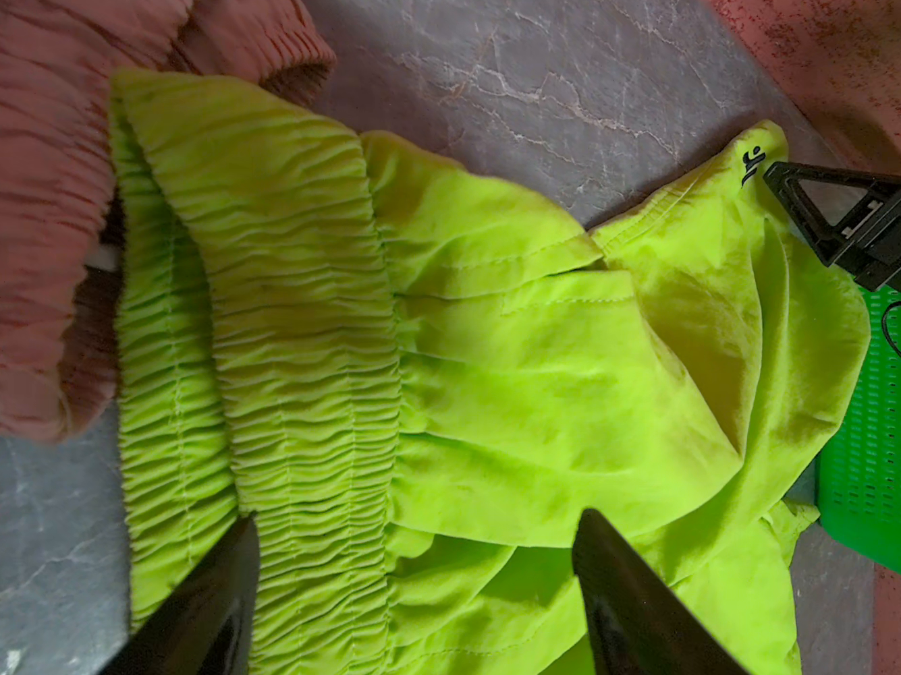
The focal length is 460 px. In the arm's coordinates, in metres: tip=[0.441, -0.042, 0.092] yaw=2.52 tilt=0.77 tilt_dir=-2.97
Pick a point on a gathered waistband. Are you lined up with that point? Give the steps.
Gathered waistband: pixel (280, 297)
Going straight down, the gripper lands at: (329, 478)
Gap right in the picture ≈ -0.019 m
Gap up in the picture ≈ 0.048 m
Picture right, in the arm's axes = (cos(yaw), sin(yaw)) = (cos(2.52), sin(2.52)) = (-0.813, 0.582)
Picture up, in the arm's axes = (-sin(yaw), cos(yaw)) = (-0.582, -0.813)
Move = gap right * picture right + gap up * picture up = -0.019 * (-0.813, 0.582) + 0.048 * (-0.582, -0.813) = (-0.012, -0.050) m
New position = tip + move = (0.441, -0.042) + (-0.012, -0.050) = (0.429, -0.092) m
Distance to move = sqrt((-0.012)^2 + (-0.050)^2) = 0.051 m
Lined up (within 0.02 m)? 0.051 >= 0.02, so no
